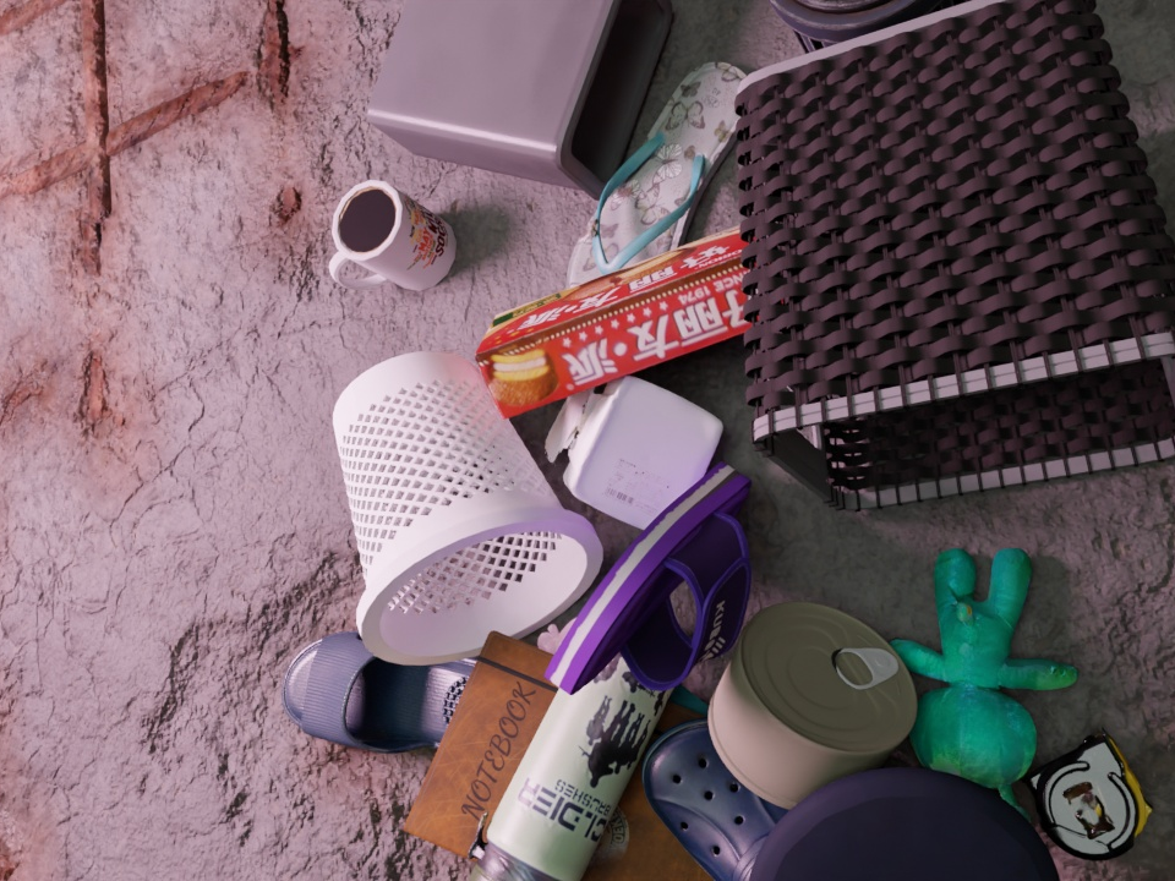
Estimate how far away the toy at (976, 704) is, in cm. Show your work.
Edges: (1019, 548), (1019, 811)
True size ≈ 18.2 cm
Apparent size = 811 − 548 = 263 px
Focal length ≈ 1120 px
Distance from the camera = focal length × true size ÷ apparent size = 1120 × 18.2 ÷ 263 = 77.5 cm
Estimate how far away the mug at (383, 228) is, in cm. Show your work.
Edges: (331, 233), (454, 234)
True size ≈ 11.3 cm
Apparent size = √((454 − 331)² + (234 − 233)²) = 123 px
Distance from the camera = focal length × true size ÷ apparent size = 1120 × 11.3 ÷ 123 = 102.9 cm
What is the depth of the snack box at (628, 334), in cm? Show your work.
Edges: (481, 373), (743, 280)
True size ≈ 21.8 cm
Apparent size = √((743 − 481)² + (373 − 280)²) = 278 px
Distance from the camera = focal length × true size ÷ apparent size = 1120 × 21.8 ÷ 278 = 87.8 cm
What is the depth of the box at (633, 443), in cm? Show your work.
Edges: (561, 407), (699, 480)
True size ≈ 12.8 cm
Apparent size = √((699 − 561)² + (480 − 407)²) = 156 px
Distance from the camera = focal length × true size ÷ apparent size = 1120 × 12.8 ÷ 156 = 91.9 cm
